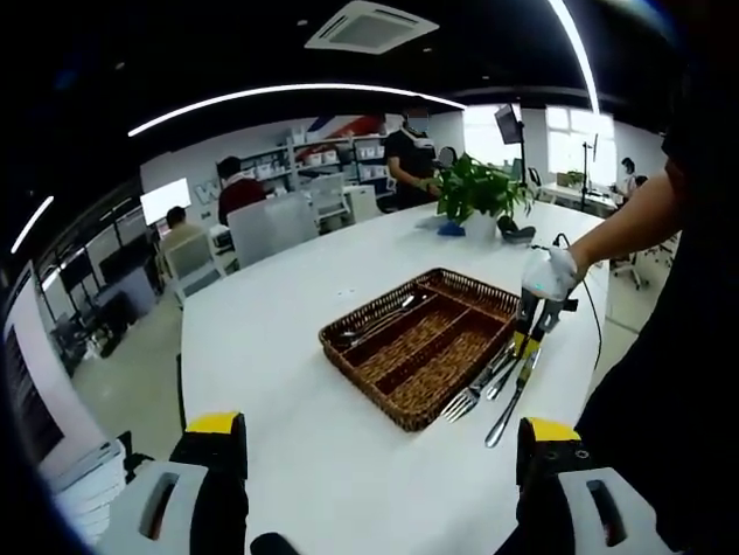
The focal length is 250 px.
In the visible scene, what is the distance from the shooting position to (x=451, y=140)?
532.6 centimetres

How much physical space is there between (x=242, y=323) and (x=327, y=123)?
5.573 meters

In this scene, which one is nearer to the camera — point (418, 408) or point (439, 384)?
point (418, 408)

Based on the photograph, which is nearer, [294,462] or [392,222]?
[294,462]

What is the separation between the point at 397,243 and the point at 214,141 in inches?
205.82

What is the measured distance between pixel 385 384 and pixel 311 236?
106.9 centimetres

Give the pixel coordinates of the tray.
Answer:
(383,393)

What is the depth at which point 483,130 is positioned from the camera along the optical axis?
4533 mm

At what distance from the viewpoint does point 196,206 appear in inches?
161.76

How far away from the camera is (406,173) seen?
5.105 feet

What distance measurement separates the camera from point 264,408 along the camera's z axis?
34.0cm

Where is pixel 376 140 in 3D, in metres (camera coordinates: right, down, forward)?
(0.118, -3.281, 5.261)

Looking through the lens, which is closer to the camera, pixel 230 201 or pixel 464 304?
pixel 464 304

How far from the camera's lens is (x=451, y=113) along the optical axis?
498.7 cm

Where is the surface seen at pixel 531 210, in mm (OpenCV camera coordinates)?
(1013, -449, 1278)

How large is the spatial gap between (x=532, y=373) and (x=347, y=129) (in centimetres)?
599.1

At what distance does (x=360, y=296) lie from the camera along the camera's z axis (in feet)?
2.085

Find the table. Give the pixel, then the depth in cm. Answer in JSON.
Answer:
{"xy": [265, 347], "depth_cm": 49.1}

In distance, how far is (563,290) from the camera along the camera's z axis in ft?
0.869
